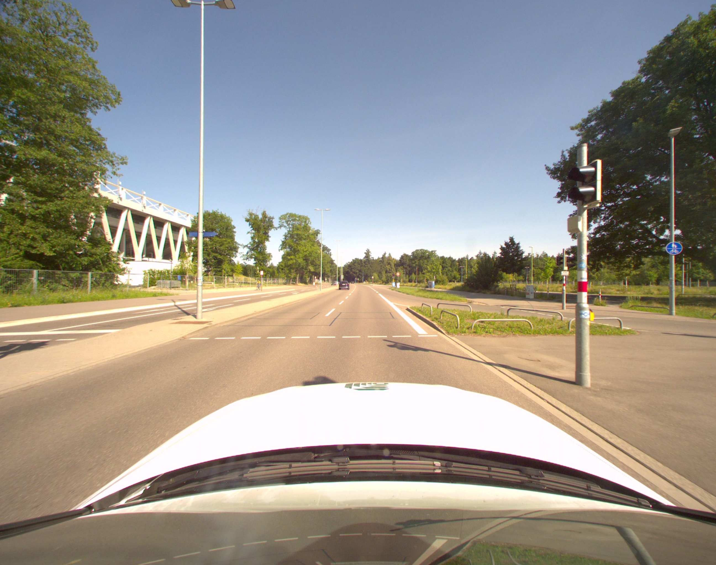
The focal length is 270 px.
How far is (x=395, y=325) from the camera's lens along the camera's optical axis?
30.2 ft

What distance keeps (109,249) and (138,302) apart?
34.5 ft

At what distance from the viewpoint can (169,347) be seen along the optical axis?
21.2 feet

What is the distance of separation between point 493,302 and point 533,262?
41.2m

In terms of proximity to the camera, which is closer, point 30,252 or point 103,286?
point 30,252

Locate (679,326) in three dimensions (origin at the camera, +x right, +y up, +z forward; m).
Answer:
(11.14, -1.57, 9.42)

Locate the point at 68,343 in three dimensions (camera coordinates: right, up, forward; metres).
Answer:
(-7.39, -1.56, 6.73)

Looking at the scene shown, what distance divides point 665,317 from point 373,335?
14089mm

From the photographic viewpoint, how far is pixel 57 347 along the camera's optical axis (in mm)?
6312

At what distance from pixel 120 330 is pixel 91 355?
3.13m

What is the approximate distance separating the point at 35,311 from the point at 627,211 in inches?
1474

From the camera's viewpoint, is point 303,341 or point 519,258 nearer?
point 303,341

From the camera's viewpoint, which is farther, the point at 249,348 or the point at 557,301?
the point at 557,301

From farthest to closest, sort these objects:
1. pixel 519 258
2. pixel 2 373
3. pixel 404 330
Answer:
pixel 519 258
pixel 404 330
pixel 2 373

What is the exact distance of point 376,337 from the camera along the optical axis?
7.37 metres

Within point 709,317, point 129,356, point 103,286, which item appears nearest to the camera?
point 129,356

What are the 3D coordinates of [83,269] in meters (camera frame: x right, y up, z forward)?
(-24.63, 0.98, 23.57)

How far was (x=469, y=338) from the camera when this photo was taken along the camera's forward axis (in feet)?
23.3

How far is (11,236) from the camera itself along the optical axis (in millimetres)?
18570

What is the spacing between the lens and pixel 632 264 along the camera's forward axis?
28.6 metres

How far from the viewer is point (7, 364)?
201 inches

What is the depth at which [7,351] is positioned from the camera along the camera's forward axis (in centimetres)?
606

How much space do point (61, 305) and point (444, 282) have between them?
2008 inches
